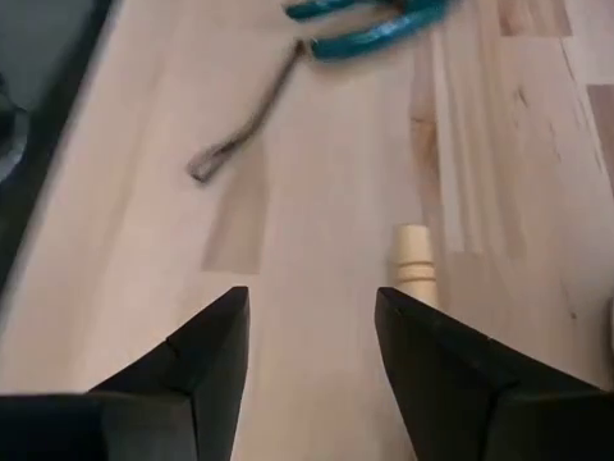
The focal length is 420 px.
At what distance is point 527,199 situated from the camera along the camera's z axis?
0.227 m

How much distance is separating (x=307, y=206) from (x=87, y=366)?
0.457 feet

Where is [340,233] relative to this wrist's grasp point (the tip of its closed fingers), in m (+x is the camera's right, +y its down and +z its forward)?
(0.014, -0.016, 0.113)

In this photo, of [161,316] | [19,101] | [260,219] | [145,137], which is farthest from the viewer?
[19,101]

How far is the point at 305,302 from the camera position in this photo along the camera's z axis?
0.679ft

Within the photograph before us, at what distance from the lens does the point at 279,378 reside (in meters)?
0.192

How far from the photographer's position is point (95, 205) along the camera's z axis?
23.5 cm

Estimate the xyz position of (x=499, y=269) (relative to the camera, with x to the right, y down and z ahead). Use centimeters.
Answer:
(9.6, 2.0, 21.2)

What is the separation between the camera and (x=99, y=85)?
27.4cm

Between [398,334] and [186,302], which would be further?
[186,302]

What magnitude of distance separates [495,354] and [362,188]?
169mm

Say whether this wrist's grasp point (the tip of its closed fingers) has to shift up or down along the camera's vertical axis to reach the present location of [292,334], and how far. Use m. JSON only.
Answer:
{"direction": "down", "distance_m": 0.033}

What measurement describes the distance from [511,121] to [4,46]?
191.7cm

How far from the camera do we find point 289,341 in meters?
0.199

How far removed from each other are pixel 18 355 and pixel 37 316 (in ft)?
0.067

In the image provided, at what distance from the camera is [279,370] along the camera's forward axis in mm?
194

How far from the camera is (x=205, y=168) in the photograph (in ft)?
0.795

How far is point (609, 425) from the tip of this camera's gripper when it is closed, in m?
0.072

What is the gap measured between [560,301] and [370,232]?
0.314 feet

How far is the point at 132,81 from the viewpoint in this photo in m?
0.275

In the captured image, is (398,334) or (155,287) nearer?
(398,334)

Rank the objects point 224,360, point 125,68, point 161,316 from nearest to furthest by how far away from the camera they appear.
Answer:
1. point 224,360
2. point 161,316
3. point 125,68

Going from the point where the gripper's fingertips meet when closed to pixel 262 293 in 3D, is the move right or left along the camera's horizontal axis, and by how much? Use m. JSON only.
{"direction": "left", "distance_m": 0.026}

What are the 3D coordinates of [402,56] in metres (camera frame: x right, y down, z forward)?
(0.062, -0.114, 0.273)

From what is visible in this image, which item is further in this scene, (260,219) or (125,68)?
(125,68)

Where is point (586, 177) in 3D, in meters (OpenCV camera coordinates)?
(0.151, -0.029, 0.231)
